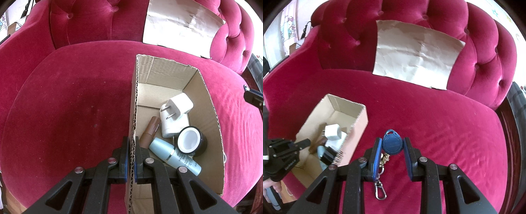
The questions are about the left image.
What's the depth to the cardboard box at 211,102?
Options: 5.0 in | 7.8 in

5.0 in

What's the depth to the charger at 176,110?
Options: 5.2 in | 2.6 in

5.2 in

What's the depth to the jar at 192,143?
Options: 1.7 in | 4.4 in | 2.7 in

4.4 in

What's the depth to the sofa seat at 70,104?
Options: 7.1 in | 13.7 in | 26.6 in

7.1 in

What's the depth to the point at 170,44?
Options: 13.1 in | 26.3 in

13.1 in

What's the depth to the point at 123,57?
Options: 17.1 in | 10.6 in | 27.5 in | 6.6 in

10.6 in

